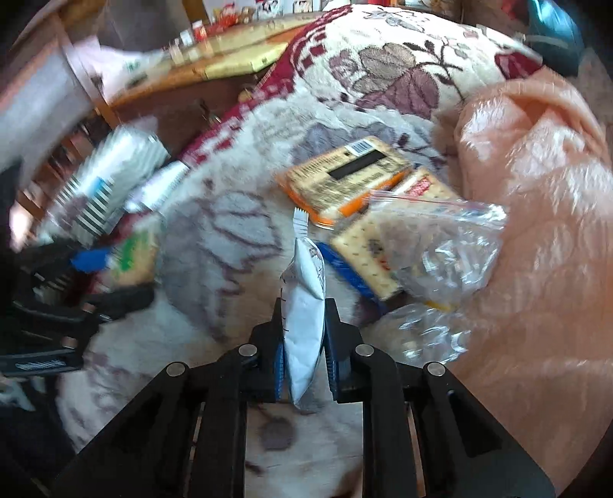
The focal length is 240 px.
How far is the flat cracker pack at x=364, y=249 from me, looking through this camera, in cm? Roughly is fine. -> 15 centimeters
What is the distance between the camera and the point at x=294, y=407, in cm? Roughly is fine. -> 13 centimeters
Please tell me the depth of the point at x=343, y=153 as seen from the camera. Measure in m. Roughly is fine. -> 0.19 meters
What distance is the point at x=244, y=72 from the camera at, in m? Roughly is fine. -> 0.41 meters
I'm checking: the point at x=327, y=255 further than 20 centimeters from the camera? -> no
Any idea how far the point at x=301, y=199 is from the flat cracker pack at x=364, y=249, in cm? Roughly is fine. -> 6 centimeters
